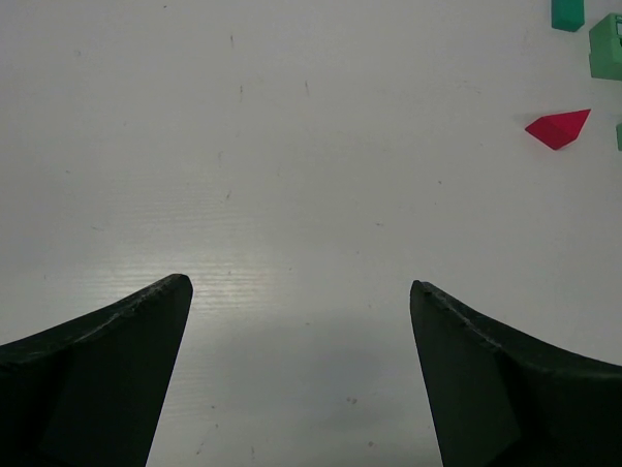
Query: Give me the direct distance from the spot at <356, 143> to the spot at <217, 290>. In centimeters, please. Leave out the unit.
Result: 19.2
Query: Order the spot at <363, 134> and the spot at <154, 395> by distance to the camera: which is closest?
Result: spot at <154, 395>
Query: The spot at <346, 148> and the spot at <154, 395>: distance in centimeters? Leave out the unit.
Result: 31.5
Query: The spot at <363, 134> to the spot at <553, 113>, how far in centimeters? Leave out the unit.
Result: 21.8
